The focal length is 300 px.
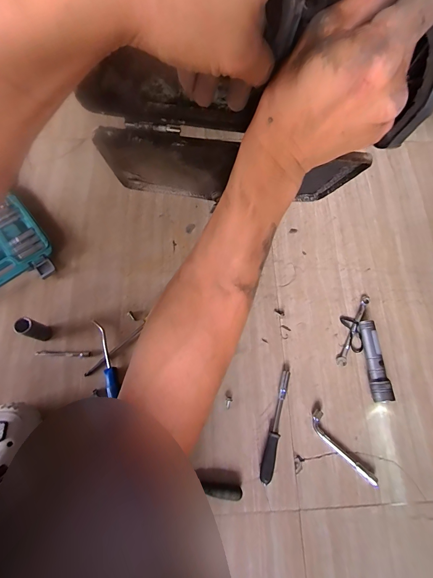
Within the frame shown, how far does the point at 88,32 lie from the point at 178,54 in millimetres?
43

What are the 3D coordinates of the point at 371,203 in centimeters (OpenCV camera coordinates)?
(36.5, -20.0, 70.4)

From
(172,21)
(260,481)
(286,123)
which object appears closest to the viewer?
(172,21)

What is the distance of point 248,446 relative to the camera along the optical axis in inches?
20.53

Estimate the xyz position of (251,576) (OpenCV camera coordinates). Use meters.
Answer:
(0.056, 0.455, 0.474)

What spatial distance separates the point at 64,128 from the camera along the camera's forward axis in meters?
0.721

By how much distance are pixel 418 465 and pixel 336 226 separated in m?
0.479

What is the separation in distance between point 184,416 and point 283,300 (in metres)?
0.422

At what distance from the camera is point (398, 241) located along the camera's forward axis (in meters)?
0.669

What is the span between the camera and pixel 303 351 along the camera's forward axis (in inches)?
23.06

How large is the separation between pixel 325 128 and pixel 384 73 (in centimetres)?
3.9

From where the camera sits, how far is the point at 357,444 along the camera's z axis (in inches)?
20.35

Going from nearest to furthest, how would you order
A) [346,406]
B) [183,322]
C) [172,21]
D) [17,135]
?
[172,21], [17,135], [183,322], [346,406]

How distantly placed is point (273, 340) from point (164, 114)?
1.474 feet

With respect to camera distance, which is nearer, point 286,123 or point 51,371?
point 286,123

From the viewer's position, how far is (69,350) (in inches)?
21.99

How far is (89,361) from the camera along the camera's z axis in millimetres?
552

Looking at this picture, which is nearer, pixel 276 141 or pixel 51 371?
pixel 276 141

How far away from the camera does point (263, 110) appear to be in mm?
198

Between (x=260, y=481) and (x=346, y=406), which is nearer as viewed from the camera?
(x=260, y=481)

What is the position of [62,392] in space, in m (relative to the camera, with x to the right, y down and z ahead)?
(-0.273, 0.184, 0.530)

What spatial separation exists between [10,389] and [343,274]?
0.681 meters

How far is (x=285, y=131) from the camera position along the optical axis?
19.5cm
